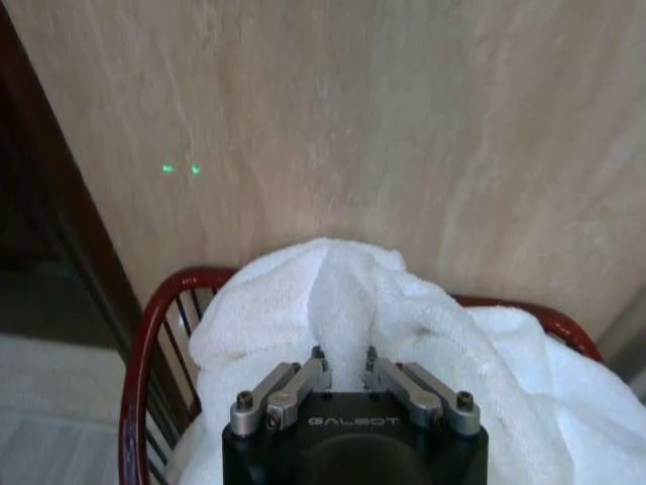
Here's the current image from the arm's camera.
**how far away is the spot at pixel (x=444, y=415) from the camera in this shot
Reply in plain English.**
I'd say 0.126 metres.

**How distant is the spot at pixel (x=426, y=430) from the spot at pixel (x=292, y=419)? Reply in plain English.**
I get 0.051 metres.

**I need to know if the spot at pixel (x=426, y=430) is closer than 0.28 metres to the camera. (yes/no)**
yes

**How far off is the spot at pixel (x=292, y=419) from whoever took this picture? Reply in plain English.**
Close to 0.125 metres.

